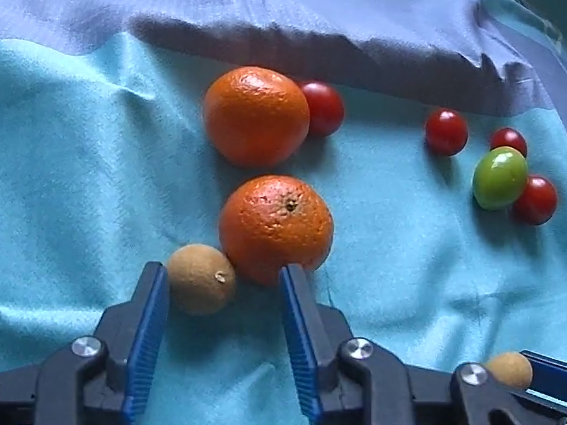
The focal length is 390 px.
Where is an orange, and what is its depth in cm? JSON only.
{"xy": [276, 222], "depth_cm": 12.9}
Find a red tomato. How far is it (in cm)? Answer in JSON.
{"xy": [444, 125], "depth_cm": 19.4}
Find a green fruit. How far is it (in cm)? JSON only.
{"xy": [500, 173], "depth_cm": 17.6}
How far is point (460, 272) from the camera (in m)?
0.17
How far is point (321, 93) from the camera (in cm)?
18.1
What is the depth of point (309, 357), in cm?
7.9
